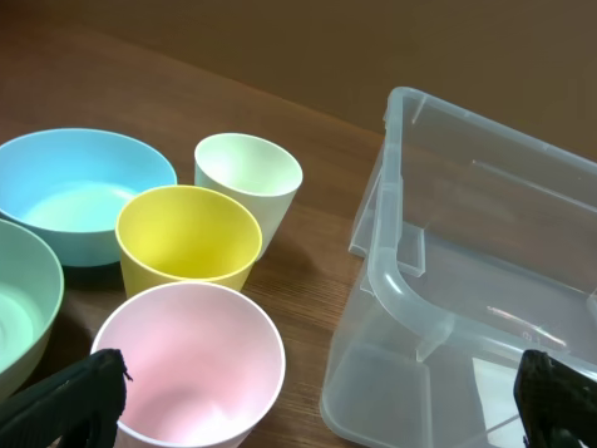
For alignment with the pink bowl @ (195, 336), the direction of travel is left.
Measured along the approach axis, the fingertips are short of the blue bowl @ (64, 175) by 230 millimeters.
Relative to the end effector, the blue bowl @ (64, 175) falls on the left.
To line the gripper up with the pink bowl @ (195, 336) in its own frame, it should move 64 millimeters left and 69 millimeters down.
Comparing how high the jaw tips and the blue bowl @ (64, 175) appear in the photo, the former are lower.
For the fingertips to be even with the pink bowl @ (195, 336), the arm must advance 89 millimeters.
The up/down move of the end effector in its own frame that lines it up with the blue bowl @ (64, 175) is 31 millimeters down.
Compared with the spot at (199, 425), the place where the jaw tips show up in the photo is higher.
